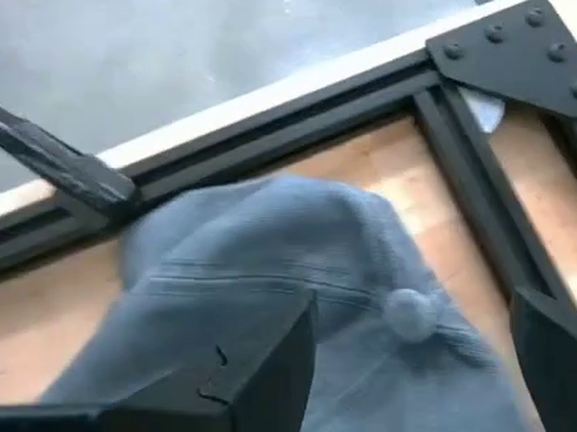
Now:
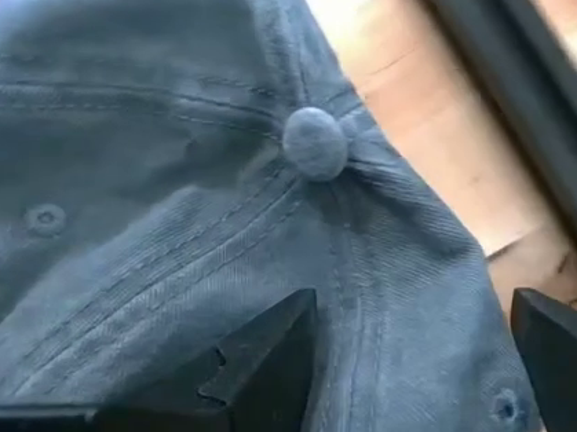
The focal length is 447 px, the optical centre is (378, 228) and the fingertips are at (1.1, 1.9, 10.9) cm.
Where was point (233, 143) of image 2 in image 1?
[346, 316]
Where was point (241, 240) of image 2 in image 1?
[352, 393]
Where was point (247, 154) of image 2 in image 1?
[355, 324]
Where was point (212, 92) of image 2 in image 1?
[335, 279]
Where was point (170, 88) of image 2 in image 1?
[307, 277]
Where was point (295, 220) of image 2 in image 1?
[393, 376]
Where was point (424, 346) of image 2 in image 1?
out of view
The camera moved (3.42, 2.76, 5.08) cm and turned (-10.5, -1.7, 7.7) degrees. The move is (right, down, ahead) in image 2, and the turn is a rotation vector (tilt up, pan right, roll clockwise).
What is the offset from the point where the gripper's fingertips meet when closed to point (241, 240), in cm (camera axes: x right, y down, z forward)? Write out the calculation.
Same point in image 1: (352, 393)
Lens distortion: small
Without the rotation = (352, 393) rotated by (10.5, 1.7, -7.7) degrees = (382, 306)
Parallax in x = 382 - 241 = 141 px
Pixels from centre = 382 - 378 = 4 px
Depth = (focal length * move right - pixels from centre * move ahead) / parallax = (447 * 3.42 - 4 * 5.08) / 141 = (1528.74 - 20.32) / 141 = 1508.42 / 141 = 10.7 cm
Right of the camera = (x - centre x) * depth / focal length = (241 - 378) * 10.7 / 447 = -3.3 cm
Down from the camera = (y - centre y) * depth / focal length = (240 - 228) * 10.7 / 447 = 0.3 cm
Offset = (right, down, depth) - fingertips = (-3.3, 0.3, 10.7) - (1.1, 1.9, 10.9) = (-4.4, -1.6, -0.2) cm
Is that point where the fingertips would close? maybe
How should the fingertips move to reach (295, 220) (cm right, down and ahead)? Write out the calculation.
Same point in image 1: (393, 376)
Lens distortion: small
Without the rotation = (393, 376) rotated by (10.5, 1.7, -7.7) degrees = (419, 286)
Parallax in x = 419 - 295 = 124 px
Pixels from centre = 419 - 378 = 41 px
Depth = (focal length * move right - pixels from centre * move ahead) / parallax = (447 * 3.42 - 41 * 5.08) / 124 = (1528.74 - 208.28) / 124 = 1320.46 / 124 = 10.6 cm
Right of the camera = (x - centre x) * depth / focal length = (295 - 378) * 10.6 / 447 = -2.0 cm
Down from the camera = (y - centre y) * depth / focal length = (220 - 228) * 10.6 / 447 = -0.2 cm
Offset = (right, down, depth) - fingertips = (-2.0, -0.2, 10.6) - (1.1, 1.9, 10.9) = (-3.1, -2.1, -0.3) cm
Is that point where the fingertips would close? no
